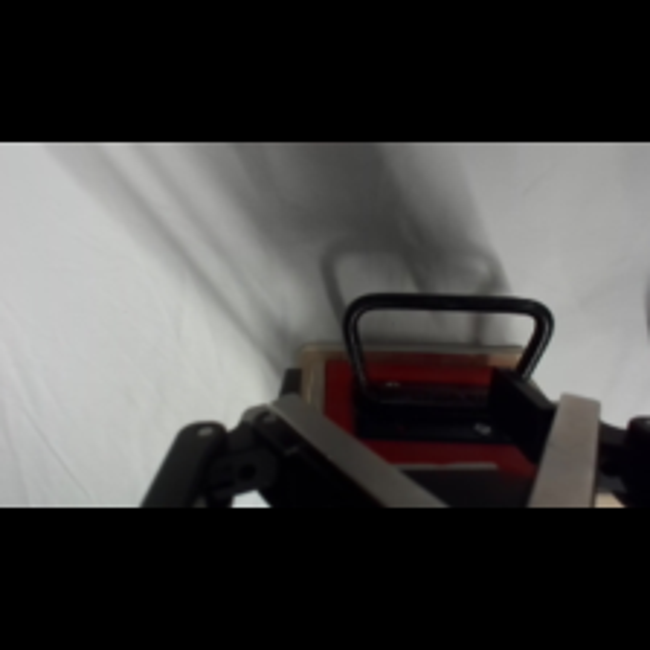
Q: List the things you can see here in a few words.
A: Gripper fingers, red object, black handle, white backdrop, shadows
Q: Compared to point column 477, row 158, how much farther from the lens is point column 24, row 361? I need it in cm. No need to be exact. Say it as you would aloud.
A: six centimetres
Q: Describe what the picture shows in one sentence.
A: A robot gripper is positioned over a red box-like object with a black handle, set against a white backdrop with shadows on it.
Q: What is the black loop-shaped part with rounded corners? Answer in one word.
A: Handle
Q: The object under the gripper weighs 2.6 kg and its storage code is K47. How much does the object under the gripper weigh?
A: It weighs 2.6 kg.
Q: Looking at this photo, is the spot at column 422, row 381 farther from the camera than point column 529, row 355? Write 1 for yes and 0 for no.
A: 1
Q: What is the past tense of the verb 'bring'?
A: The past tense of 'bring' is 'brought'.
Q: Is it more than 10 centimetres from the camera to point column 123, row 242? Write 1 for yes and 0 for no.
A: 1
